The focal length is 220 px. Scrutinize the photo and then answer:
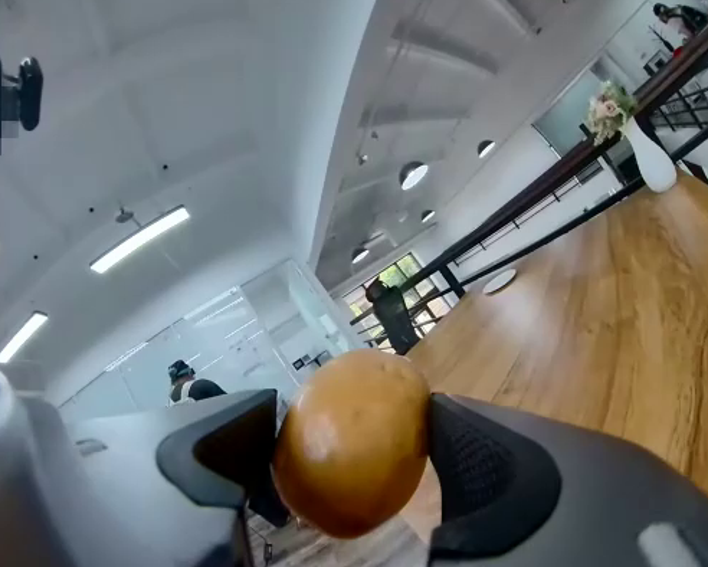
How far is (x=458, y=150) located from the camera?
19.444ft

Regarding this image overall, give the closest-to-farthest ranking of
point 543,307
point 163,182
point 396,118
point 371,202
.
point 543,307
point 163,182
point 396,118
point 371,202

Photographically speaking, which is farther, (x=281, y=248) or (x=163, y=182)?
(x=281, y=248)

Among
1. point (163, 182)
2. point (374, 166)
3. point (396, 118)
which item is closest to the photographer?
point (163, 182)

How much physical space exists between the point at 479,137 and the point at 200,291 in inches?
308.77

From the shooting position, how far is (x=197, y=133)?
1.941m

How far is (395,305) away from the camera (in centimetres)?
169.8

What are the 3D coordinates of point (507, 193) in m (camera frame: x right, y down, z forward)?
(4.722, -2.800, 5.663)

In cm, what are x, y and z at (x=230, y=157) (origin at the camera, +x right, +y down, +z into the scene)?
(-167.2, -172.6, 251.0)

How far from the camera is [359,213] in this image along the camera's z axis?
652.3 centimetres

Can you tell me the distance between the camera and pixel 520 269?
2.547 feet

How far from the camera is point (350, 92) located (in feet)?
3.759

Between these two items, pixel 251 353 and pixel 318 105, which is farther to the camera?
pixel 251 353

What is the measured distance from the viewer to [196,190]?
8.352 feet

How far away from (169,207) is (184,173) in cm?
56.9

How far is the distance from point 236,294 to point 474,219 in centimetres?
757.2

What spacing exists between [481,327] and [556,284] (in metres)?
0.256

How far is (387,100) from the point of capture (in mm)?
3299

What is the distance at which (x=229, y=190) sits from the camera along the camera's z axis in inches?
115.01

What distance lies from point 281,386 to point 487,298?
275.2 centimetres

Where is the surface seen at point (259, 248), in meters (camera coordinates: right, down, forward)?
(-1.507, -0.569, 3.306)

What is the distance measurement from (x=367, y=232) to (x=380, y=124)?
3.853 meters

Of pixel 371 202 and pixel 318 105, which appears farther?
pixel 371 202
